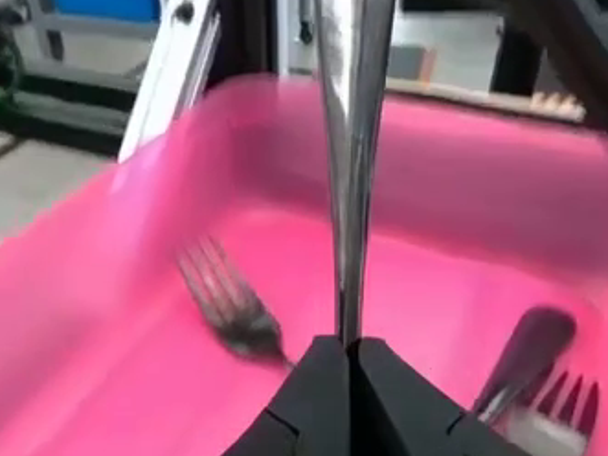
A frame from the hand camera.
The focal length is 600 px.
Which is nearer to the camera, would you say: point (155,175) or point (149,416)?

Point (149,416).

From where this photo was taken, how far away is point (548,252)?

9.9 inches.

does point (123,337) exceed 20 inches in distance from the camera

No.

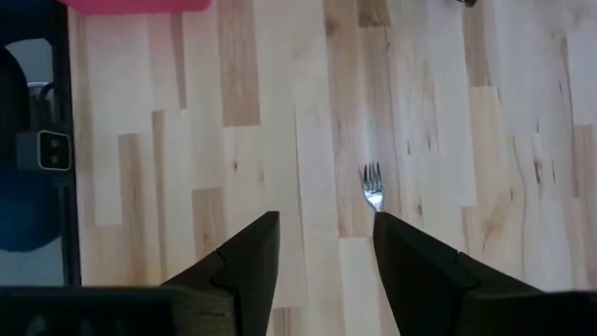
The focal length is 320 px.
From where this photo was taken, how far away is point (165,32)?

15.6 inches.

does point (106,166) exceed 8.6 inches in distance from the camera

Yes.

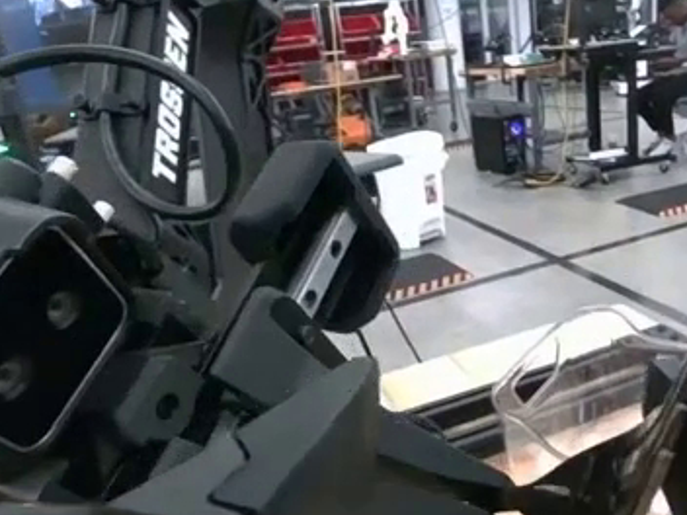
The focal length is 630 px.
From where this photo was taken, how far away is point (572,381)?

21.2 inches.

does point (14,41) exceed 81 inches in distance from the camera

No.

